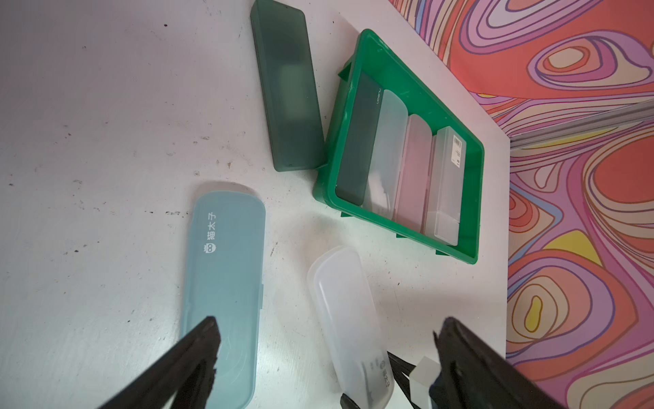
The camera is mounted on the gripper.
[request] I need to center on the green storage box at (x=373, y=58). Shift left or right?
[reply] Right
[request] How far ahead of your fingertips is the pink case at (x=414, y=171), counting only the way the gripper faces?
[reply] Approx. 33.7cm
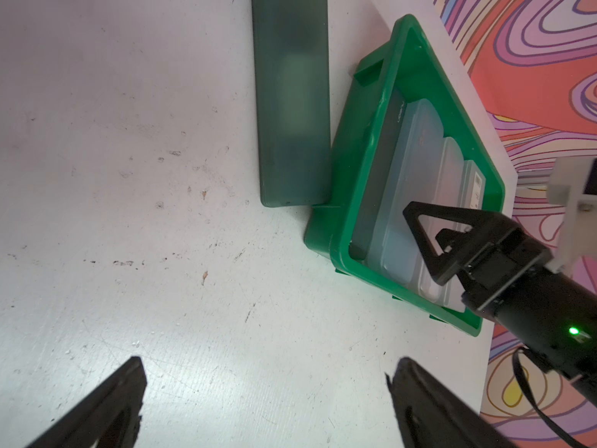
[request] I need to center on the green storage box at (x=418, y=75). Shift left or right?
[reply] Right
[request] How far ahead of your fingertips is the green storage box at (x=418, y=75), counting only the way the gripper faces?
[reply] Approx. 27.8cm
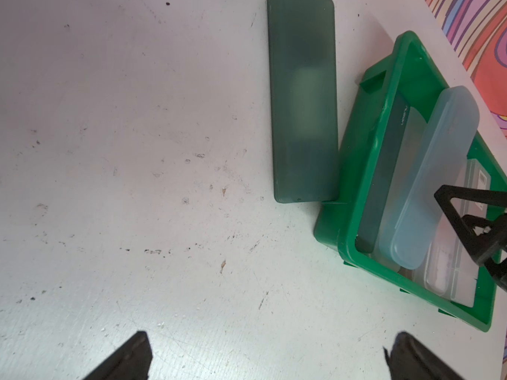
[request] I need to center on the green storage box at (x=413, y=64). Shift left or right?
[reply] Right
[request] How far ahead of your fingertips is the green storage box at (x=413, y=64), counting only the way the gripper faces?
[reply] Approx. 27.1cm
